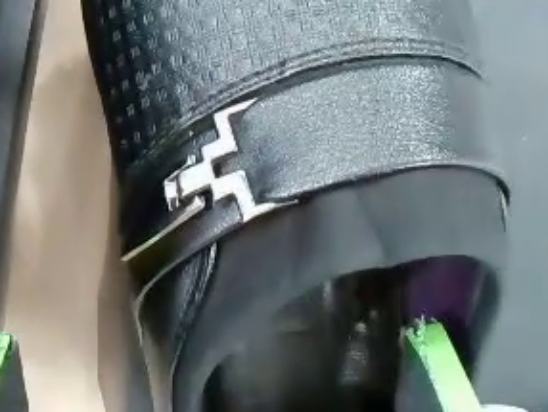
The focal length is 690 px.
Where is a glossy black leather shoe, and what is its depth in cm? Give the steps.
Position in the image: (276, 12)
Opposite edges: (111, 139), (482, 119)
Size in pixels = √((482 − 111)² + (139 − 119)²) = 372 px
Real size ≈ 8.1 cm
Distance from the camera = focal length × real size ÷ size in pixels = 690 × 8.1 ÷ 372 = 15.0 cm
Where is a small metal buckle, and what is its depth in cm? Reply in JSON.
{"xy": [196, 186], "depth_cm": 13.4}
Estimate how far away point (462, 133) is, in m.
0.125
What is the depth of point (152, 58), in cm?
15.0
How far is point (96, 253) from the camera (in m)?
0.284
